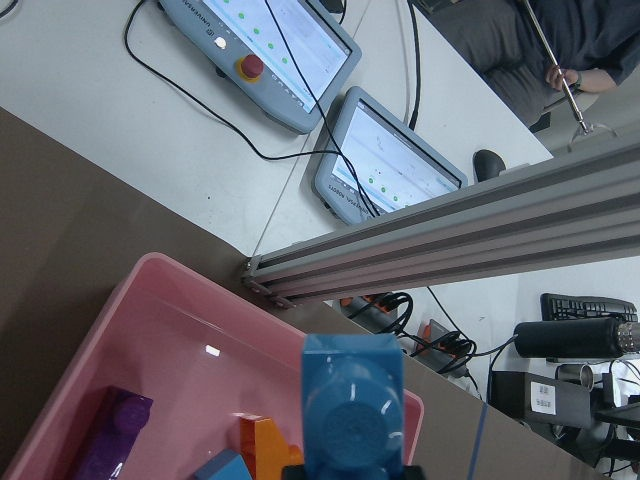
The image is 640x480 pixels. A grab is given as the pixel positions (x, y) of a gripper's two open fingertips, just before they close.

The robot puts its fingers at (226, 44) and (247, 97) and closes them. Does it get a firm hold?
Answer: No

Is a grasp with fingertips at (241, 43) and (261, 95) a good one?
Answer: Yes

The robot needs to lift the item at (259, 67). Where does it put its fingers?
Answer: [[235, 55], [262, 83]]

